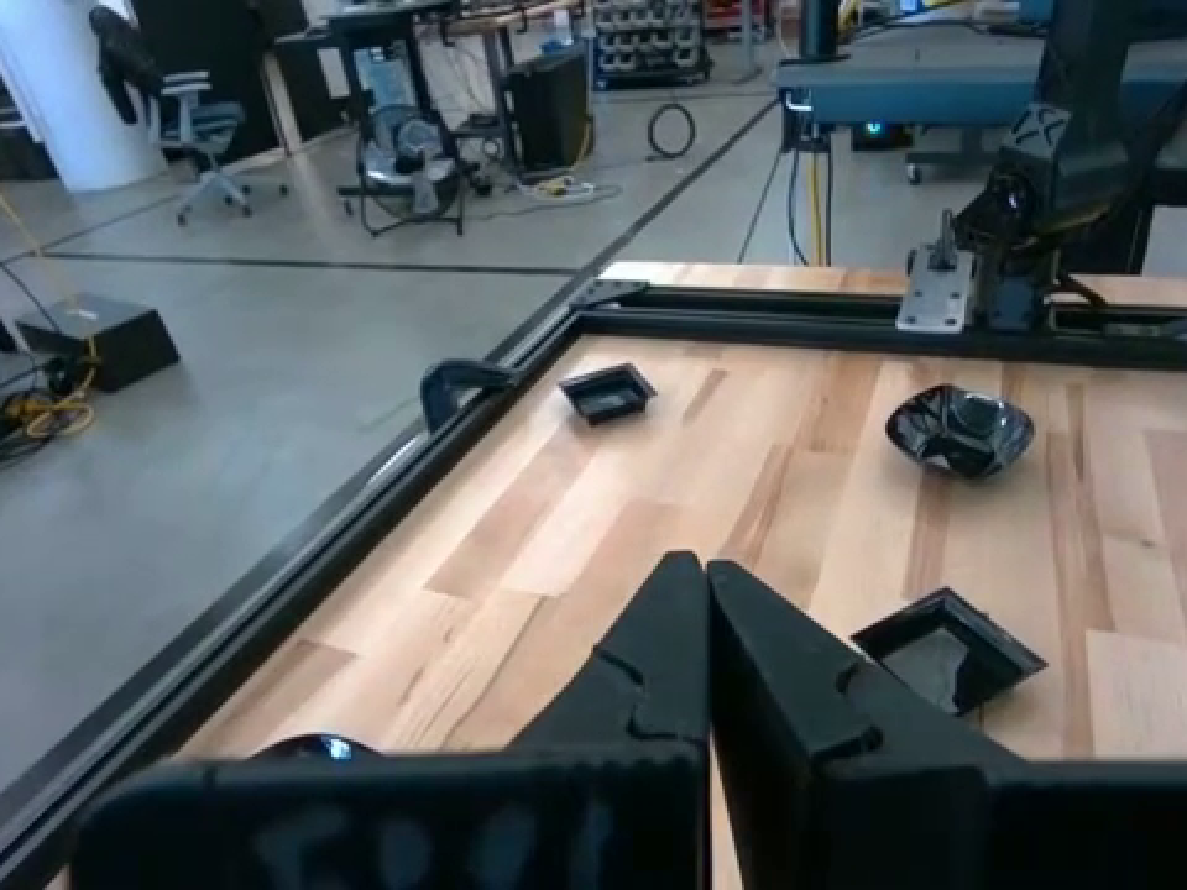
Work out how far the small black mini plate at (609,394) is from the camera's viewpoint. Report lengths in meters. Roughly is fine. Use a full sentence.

From the lens, the small black mini plate at (609,394) is about 0.62 m away.

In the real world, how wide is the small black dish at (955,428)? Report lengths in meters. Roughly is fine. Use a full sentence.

Edge to edge, the small black dish at (955,428) spans 0.08 m.

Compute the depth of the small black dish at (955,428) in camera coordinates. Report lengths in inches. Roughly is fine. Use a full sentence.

The range from the camera to the small black dish at (955,428) is 20 in.

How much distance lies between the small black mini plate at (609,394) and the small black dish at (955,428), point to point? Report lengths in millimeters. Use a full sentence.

Between the small black mini plate at (609,394) and the small black dish at (955,428), the distance is 255 mm.

